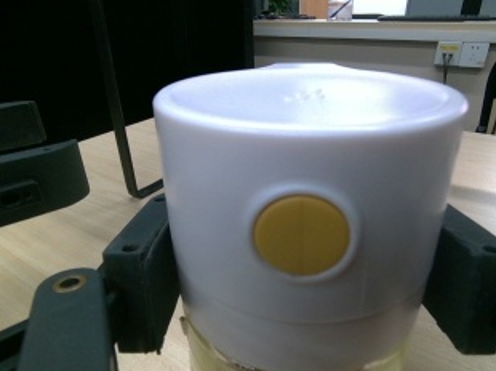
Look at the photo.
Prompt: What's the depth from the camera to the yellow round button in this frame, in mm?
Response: 55

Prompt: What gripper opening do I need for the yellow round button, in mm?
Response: 15

